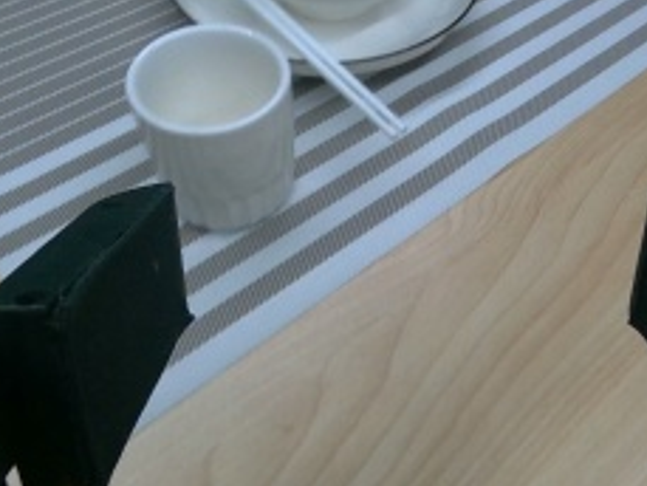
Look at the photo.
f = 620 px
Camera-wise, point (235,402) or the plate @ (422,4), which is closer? Point (235,402).
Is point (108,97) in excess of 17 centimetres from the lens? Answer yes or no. Yes.
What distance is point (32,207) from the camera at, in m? 0.297 metres.
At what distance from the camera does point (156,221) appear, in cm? 9.5 centimetres.
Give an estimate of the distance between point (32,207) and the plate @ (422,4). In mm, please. 245 millimetres.
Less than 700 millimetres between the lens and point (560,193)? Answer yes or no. Yes.
